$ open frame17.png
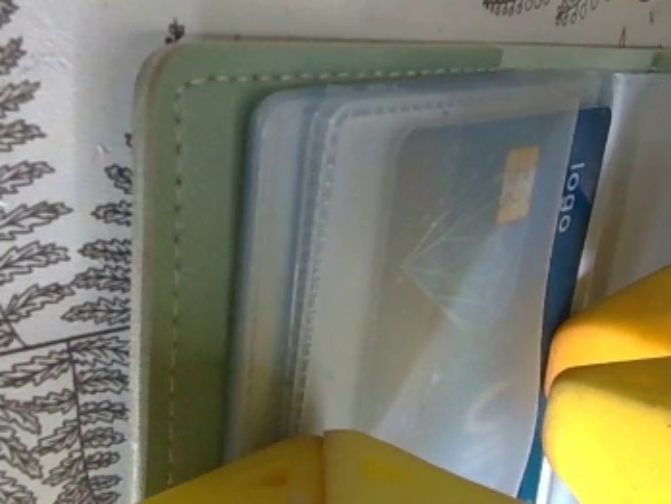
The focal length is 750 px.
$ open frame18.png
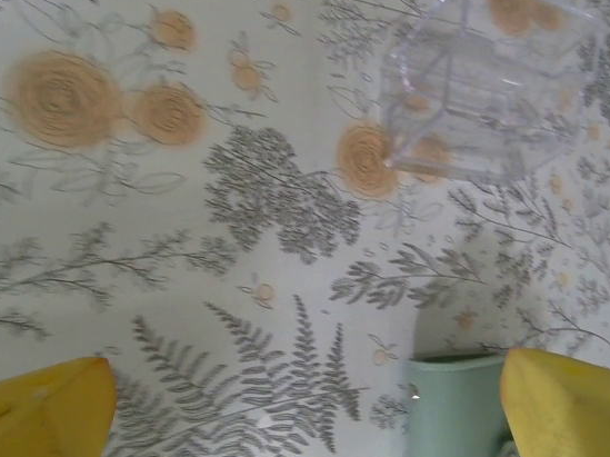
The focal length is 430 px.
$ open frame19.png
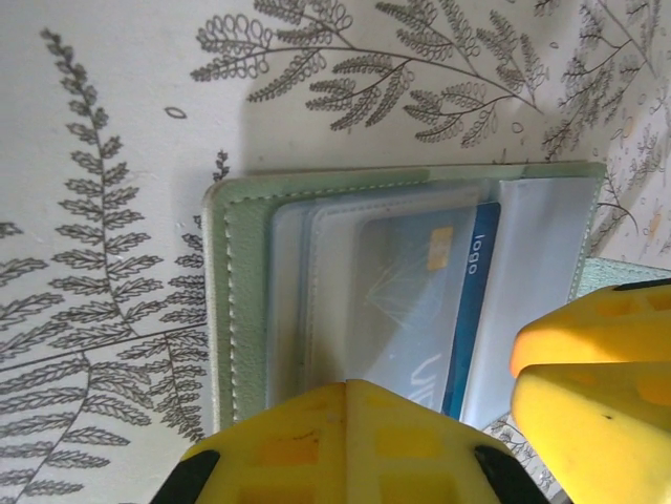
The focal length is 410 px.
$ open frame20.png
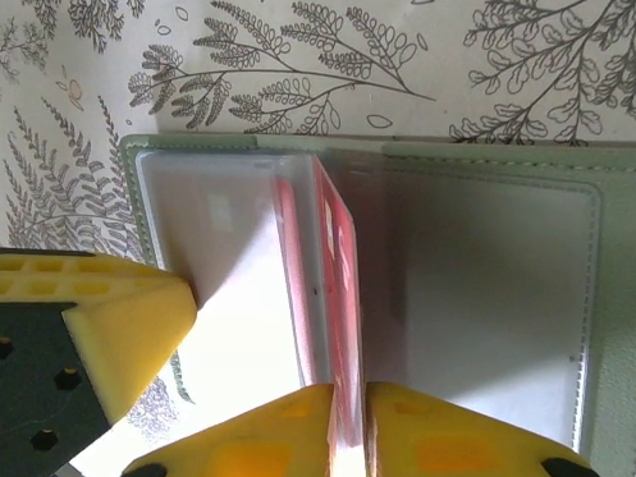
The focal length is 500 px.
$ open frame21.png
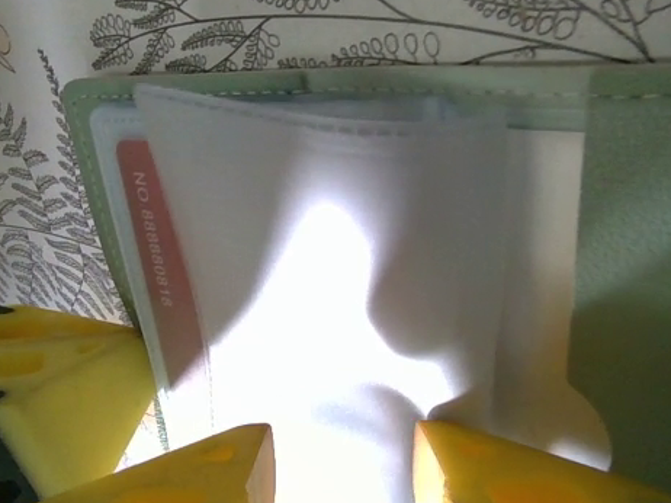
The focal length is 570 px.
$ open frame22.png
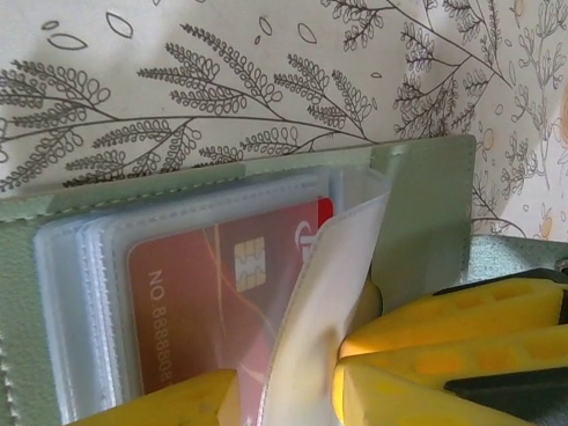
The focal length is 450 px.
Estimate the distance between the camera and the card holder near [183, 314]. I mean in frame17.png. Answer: Around 8.3 centimetres.
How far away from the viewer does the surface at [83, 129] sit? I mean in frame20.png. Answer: Around 19.6 centimetres.
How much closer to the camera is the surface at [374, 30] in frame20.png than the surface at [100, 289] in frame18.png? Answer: 6.4 centimetres.
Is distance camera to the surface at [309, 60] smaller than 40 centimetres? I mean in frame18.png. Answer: Yes.
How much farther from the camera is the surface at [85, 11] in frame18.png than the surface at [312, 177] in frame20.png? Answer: 5.4 centimetres.
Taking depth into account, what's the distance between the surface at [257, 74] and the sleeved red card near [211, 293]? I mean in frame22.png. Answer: Around 5.2 centimetres.
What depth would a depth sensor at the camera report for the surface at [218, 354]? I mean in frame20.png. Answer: Around 16.7 centimetres.
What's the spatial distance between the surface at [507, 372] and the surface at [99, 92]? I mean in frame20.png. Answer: Around 16.3 centimetres.
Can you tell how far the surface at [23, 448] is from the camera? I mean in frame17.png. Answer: Around 8.0 centimetres.
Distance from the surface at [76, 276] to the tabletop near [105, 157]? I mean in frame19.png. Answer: Around 1.9 centimetres.
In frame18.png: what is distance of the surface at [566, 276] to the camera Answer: Around 30.5 centimetres.
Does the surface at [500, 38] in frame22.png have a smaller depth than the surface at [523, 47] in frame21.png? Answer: No.
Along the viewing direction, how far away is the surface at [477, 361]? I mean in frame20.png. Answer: Around 11.0 centimetres.
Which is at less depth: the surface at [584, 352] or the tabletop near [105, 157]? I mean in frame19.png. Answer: The tabletop near [105, 157].
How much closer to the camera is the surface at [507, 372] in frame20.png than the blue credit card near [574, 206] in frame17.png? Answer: 2.3 centimetres.
